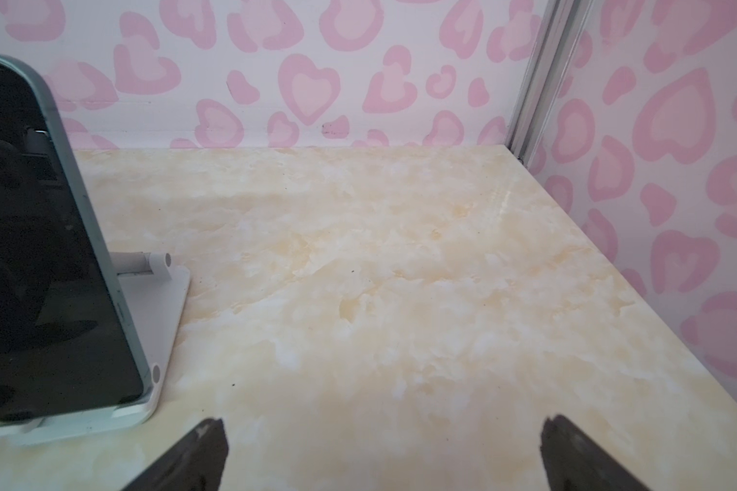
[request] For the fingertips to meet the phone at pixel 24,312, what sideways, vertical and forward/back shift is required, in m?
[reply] Left by 0.154 m, up by 0.004 m and forward by 0.050 m
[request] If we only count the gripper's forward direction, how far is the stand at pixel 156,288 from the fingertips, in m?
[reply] 0.129 m
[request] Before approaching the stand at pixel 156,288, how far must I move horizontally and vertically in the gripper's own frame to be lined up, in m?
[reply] Left by 0.159 m and down by 0.036 m
